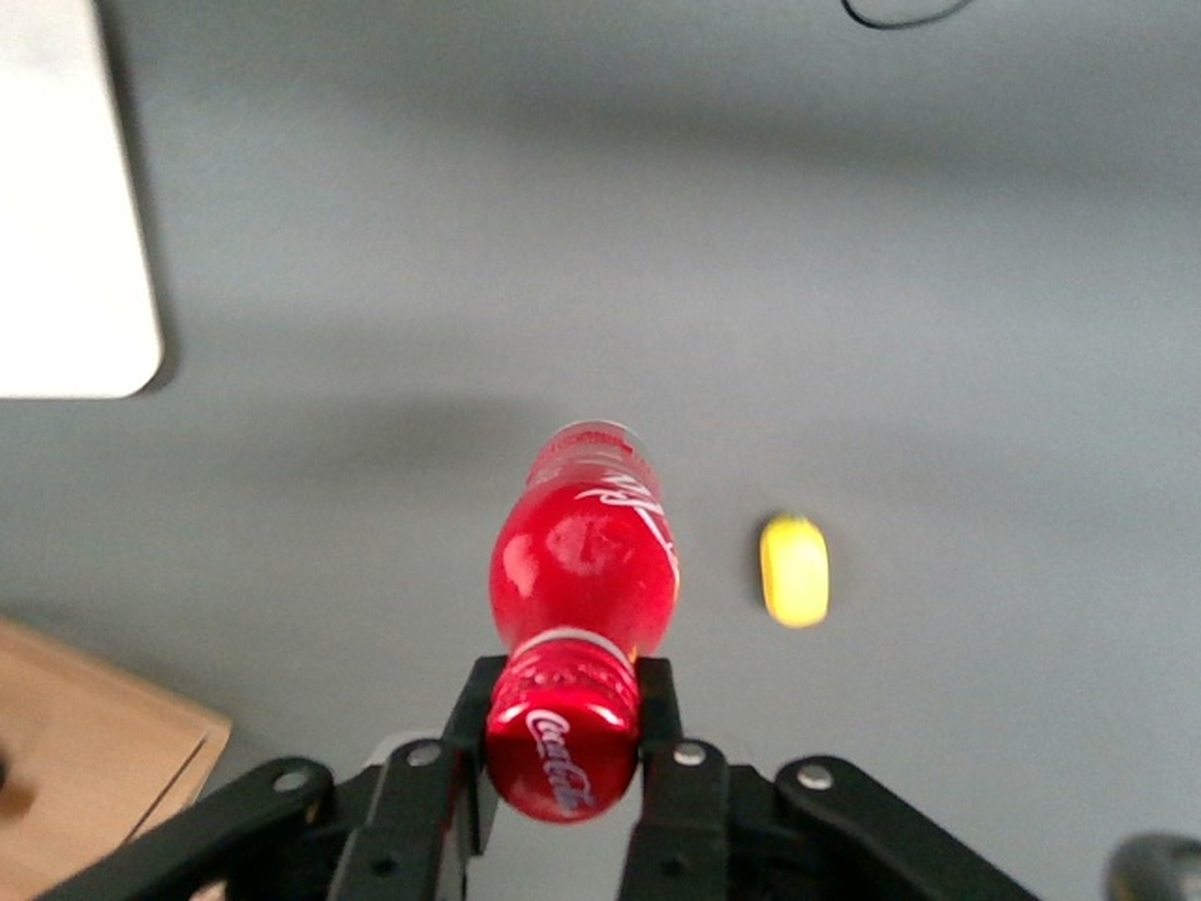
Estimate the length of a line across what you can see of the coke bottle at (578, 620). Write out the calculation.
True span ≈ 3.9 cm
Edge pixels: (496, 619), (667, 623)
Span in pixels = sqrt((667 - 496)^2 + (623 - 619)^2) = 171 px
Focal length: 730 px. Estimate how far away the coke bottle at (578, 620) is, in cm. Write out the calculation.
Depth = focal length * true span / span in pixels = 730 * 3.9 / 171 = 16.6 cm
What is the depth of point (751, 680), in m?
0.60
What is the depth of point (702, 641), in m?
0.58
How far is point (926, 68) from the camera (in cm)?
44.7
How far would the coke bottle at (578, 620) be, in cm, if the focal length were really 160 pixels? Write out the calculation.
Depth = focal length * true span / span in pixels = 160 * 3.9 / 171 = 3.6 cm
